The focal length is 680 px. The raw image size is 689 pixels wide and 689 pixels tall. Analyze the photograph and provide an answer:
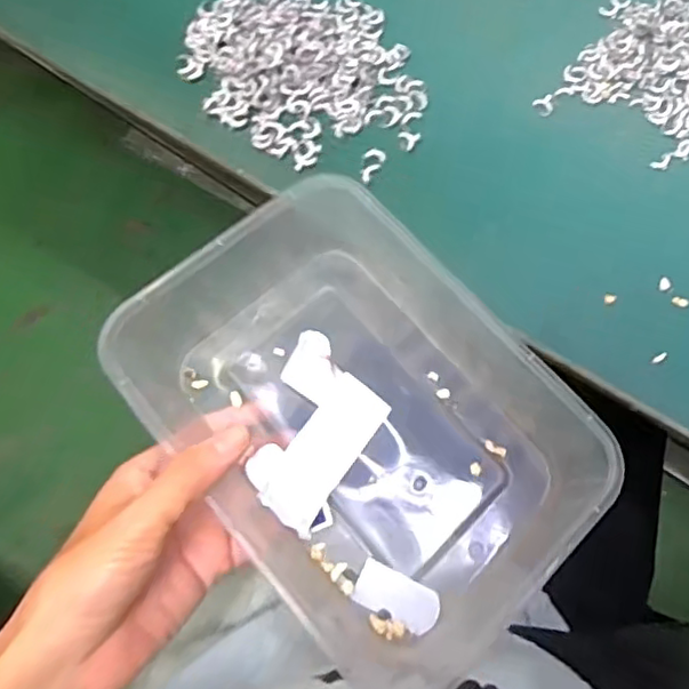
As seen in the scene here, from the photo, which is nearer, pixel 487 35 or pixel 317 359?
pixel 317 359

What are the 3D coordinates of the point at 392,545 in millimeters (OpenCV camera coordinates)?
(26, 95, 348)

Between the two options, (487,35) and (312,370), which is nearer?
(312,370)

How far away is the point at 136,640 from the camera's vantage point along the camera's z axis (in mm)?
323

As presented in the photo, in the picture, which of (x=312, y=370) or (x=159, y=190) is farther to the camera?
(x=159, y=190)

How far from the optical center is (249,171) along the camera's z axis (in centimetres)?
44.3

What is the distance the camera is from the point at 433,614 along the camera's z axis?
0.34 meters

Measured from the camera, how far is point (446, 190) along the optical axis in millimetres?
408

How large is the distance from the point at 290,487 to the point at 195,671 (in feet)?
0.30

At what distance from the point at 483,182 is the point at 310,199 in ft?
0.40

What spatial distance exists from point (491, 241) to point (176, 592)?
238 millimetres

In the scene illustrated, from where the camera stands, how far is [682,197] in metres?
0.38

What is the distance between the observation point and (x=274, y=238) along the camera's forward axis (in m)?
0.37

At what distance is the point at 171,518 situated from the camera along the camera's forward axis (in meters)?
0.30

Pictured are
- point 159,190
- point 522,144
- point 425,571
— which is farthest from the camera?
point 159,190

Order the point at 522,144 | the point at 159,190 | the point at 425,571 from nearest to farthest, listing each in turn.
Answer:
the point at 425,571 → the point at 522,144 → the point at 159,190

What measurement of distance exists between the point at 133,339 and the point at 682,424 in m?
0.29

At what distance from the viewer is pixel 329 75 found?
43.9 cm

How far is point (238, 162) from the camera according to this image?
44.4 centimetres

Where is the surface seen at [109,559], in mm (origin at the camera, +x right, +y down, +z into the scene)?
(-87, 79, 298)

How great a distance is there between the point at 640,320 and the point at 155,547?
0.27 m

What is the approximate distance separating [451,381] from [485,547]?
3.29 inches

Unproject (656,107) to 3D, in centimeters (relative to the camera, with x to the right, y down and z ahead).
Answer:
(20.1, -15.2, 39.4)
